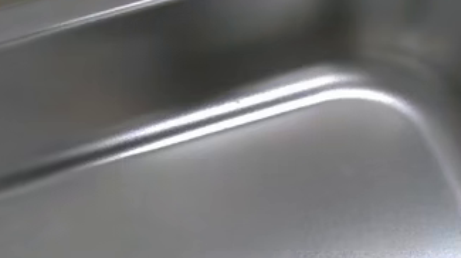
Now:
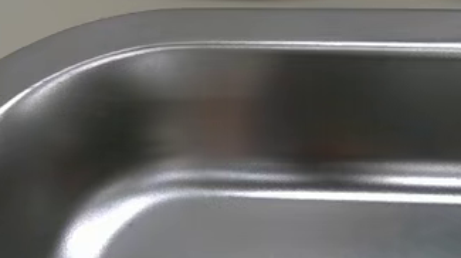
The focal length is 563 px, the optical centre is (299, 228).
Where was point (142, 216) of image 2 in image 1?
out of view
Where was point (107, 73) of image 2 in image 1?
out of view
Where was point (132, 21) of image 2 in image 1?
out of view
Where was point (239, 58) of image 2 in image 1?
out of view
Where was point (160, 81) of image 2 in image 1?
out of view
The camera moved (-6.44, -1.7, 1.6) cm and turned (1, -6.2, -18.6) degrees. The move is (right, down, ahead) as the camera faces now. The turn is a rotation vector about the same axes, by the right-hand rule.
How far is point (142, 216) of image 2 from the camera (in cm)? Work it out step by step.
Match in image 1: out of view, so can't triangulate
Depth by eye: about 11.3 cm
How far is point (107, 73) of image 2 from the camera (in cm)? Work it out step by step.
Match in image 1: out of view, so can't triangulate
Depth by eye: about 10.7 cm
